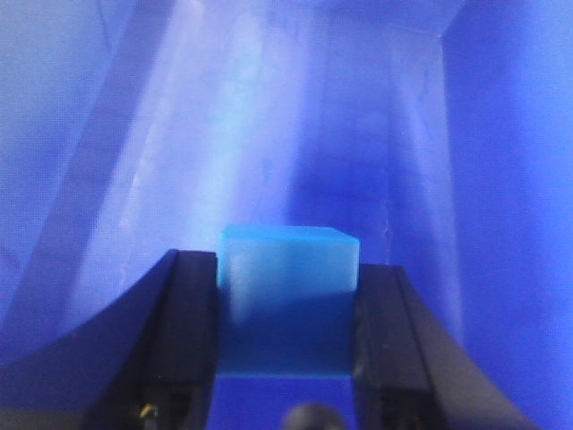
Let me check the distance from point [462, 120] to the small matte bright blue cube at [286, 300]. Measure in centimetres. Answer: 34.2 cm
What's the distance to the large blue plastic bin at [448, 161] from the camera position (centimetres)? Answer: 39.1 cm
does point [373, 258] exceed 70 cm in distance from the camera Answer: No
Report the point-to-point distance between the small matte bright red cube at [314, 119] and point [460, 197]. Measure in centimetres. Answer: No small matte bright red cube in this image
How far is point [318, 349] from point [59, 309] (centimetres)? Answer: 24.0 cm
